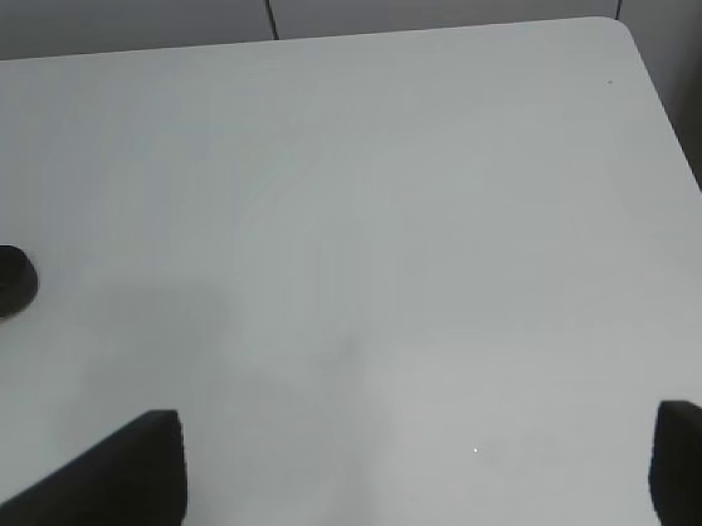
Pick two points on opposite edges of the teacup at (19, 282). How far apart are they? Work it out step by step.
Actual span: about 4.7 cm
Edge pixels: (19, 248), (19, 312)
Apparent span = 312 - 248 = 64 px
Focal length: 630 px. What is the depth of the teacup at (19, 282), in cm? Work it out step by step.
Distance from the camera = focal length * actual span / apparent span = 630 * 4.7 / 64 = 46.3 cm
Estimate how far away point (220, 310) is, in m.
0.458
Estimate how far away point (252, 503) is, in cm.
38.0
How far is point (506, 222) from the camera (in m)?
0.497
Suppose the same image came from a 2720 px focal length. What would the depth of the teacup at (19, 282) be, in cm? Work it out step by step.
Distance from the camera = focal length * actual span / apparent span = 2720 * 4.7 / 64 = 199.8 cm
